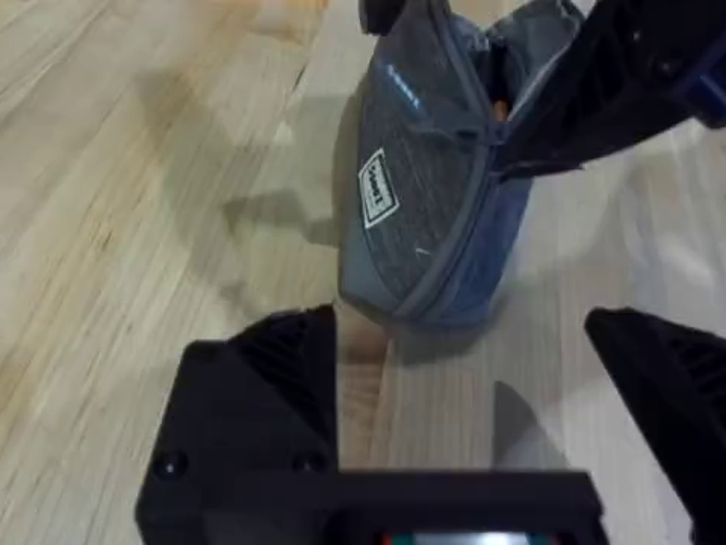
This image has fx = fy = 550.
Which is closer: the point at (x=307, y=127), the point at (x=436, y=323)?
The point at (x=436, y=323).

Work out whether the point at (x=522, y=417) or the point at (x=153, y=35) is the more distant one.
I think the point at (x=153, y=35).

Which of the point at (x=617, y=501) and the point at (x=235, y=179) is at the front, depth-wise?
Pretty sure it's the point at (x=617, y=501).

